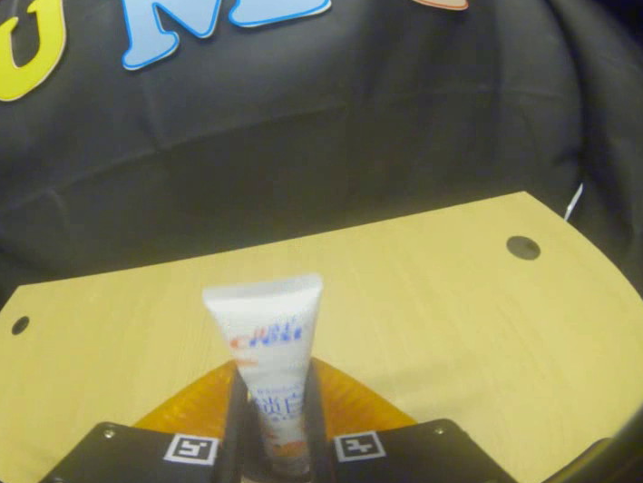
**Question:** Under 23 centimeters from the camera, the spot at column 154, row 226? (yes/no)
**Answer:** no

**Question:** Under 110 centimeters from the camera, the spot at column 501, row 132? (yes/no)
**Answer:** yes

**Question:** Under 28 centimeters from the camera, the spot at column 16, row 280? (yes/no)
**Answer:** no

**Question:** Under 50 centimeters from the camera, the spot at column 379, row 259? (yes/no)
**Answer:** yes

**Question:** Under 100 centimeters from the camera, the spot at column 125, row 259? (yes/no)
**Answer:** yes

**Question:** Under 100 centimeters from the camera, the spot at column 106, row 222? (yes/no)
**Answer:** yes

